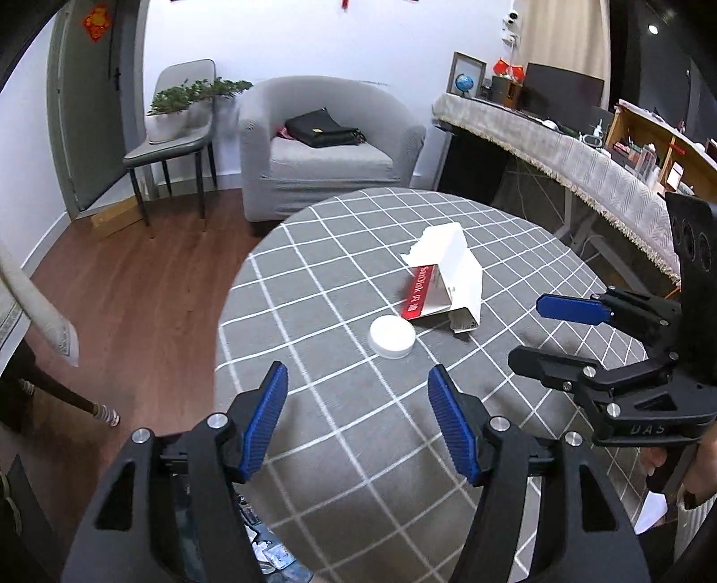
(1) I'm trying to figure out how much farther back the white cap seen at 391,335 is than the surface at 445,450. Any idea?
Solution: 4.2 cm
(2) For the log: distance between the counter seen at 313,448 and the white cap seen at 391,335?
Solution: 8.5 cm
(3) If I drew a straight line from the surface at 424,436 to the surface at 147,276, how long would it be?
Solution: 116.6 cm
